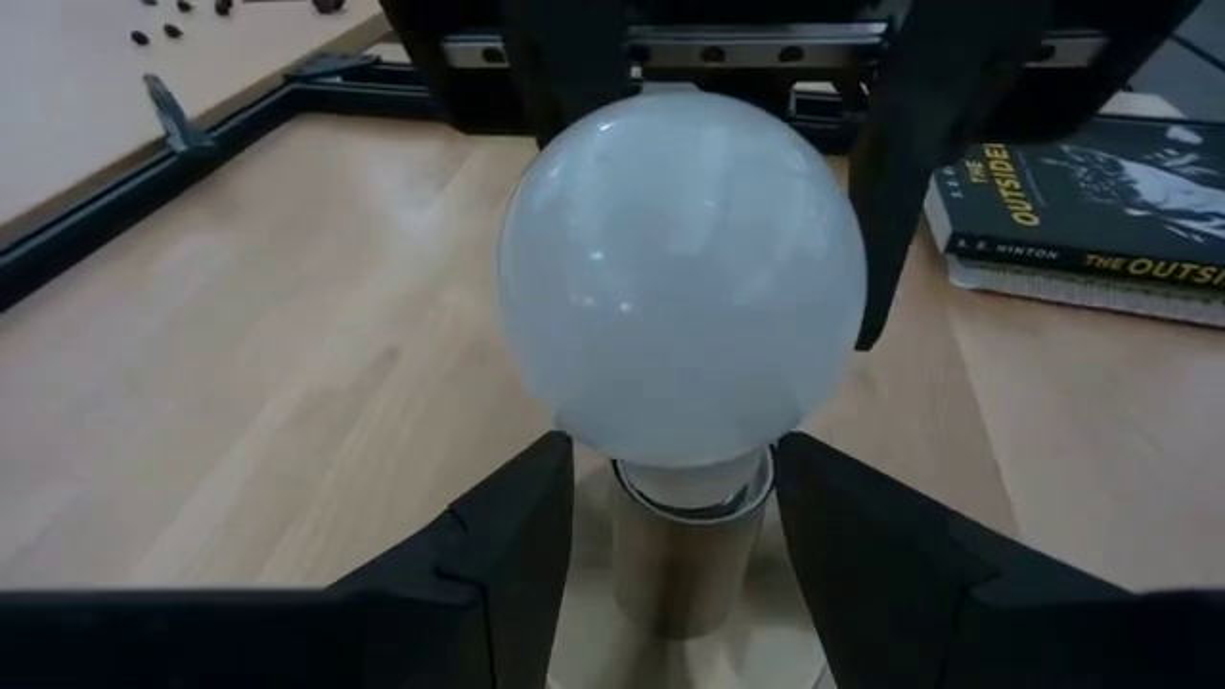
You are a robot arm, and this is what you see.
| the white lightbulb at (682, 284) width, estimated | 5.7cm. |
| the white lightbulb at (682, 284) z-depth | 8.5cm. |
